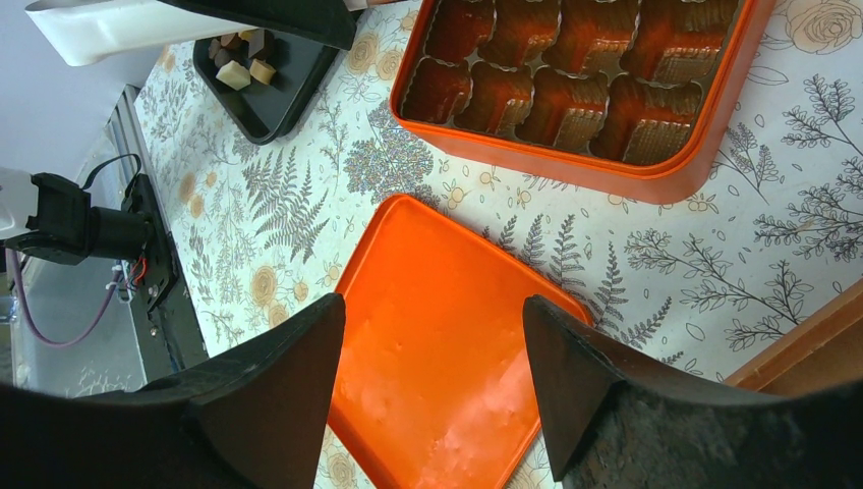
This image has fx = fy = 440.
Drag the chocolate near x=262, y=43 horizontally toward the nearest side edge of the frame. Which of its sides is at the back, left or right?
1. right 2. left
1

If an object sitting exactly at the photo's centre swapped places with the black tray near x=265, y=107, which way would that object move, left or right?
1. left 2. right
1

